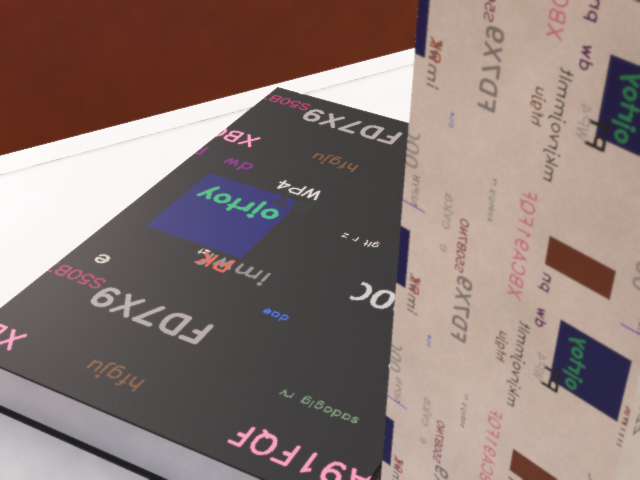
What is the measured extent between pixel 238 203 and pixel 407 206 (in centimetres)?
19.4

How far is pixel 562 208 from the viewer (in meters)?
0.20

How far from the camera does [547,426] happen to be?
0.721 feet

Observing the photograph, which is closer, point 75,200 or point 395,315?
point 395,315

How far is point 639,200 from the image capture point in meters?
0.18

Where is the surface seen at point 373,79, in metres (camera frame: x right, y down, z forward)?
(0.026, -0.078, 0.544)

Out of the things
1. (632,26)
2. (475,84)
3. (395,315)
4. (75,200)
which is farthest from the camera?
(75,200)

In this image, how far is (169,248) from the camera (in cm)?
39.0

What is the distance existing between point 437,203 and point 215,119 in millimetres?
302

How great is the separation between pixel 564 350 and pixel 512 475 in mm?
39

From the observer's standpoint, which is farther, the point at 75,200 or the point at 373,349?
the point at 75,200

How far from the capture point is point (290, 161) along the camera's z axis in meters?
0.44

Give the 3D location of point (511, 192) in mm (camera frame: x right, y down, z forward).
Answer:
(34, -9, 203)

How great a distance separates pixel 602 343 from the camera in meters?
0.20

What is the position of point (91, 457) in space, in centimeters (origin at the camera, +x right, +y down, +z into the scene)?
(-6.8, 6.5, 33.7)

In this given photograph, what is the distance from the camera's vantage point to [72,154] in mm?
480

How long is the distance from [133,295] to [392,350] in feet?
0.47

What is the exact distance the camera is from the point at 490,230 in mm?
210

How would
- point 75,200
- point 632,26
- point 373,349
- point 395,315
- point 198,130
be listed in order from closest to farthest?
point 632,26 < point 395,315 < point 373,349 < point 75,200 < point 198,130

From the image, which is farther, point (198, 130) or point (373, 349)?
point (198, 130)

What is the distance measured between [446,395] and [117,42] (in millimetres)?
898

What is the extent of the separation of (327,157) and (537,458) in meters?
0.23

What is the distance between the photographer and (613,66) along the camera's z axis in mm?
176
